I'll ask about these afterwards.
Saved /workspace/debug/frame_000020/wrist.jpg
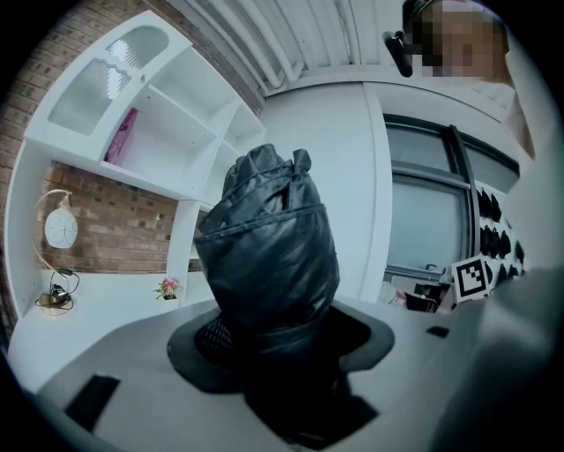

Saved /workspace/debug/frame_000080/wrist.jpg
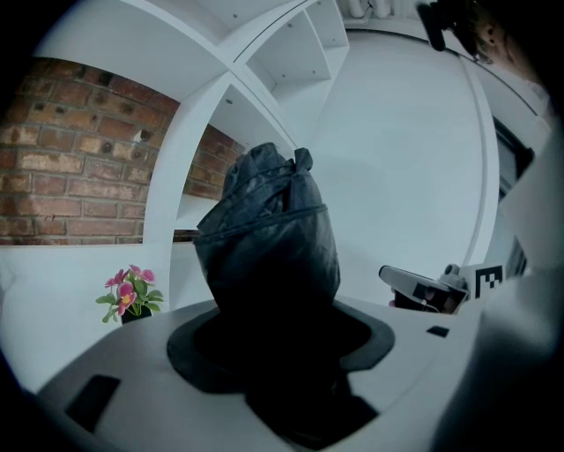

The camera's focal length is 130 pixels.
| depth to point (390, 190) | 0.423 meters |
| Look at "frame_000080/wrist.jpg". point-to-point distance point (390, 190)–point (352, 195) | 0.153 meters |
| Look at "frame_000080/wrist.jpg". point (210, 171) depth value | 0.490 meters |
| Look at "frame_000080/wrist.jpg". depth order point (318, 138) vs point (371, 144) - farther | point (318, 138) |
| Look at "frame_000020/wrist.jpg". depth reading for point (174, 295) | 0.482 meters |
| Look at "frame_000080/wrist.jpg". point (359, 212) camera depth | 0.476 meters |
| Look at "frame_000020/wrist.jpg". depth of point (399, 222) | 0.907 meters |
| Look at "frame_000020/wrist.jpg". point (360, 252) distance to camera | 0.672 meters |
